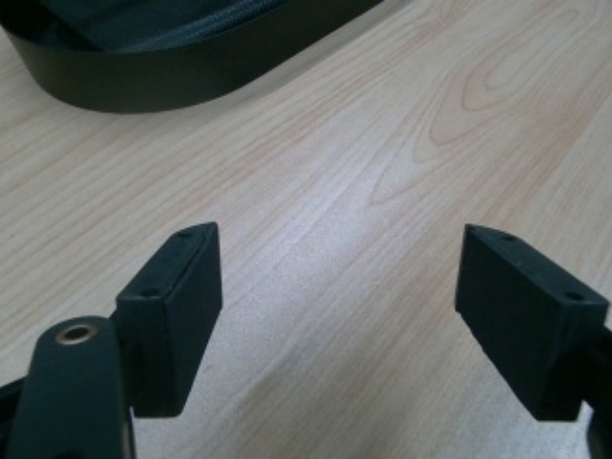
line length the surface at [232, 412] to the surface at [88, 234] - 8.7 cm
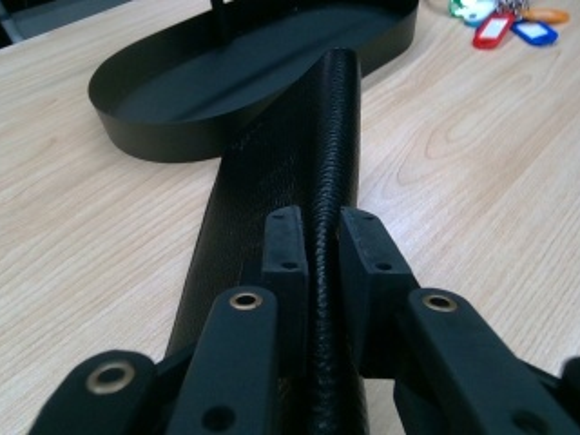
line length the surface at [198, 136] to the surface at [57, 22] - 153.9 cm
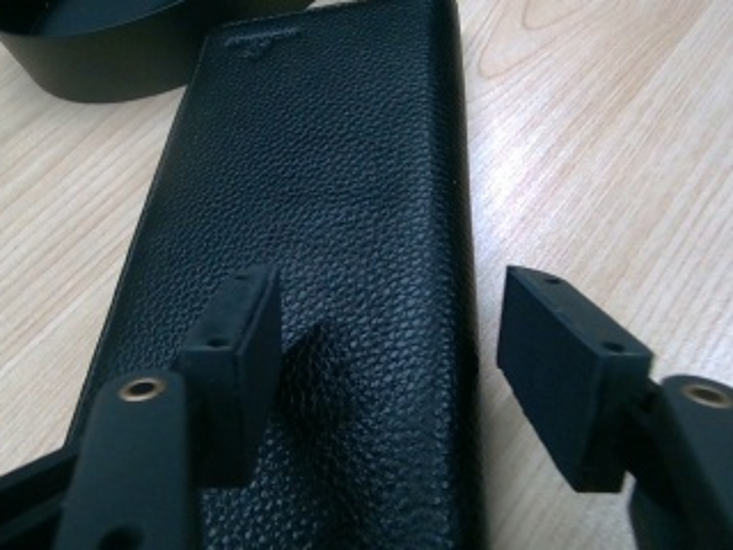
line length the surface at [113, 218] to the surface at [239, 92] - 6.1 cm
